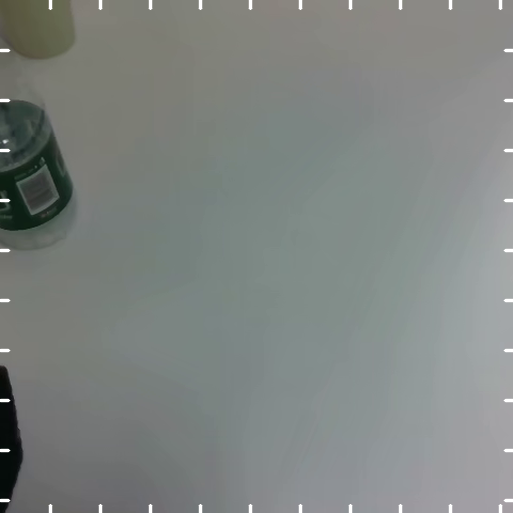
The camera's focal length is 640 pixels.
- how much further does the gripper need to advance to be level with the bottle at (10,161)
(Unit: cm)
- 26.4 cm
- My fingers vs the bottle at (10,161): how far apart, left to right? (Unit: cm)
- Left: 15.2 cm
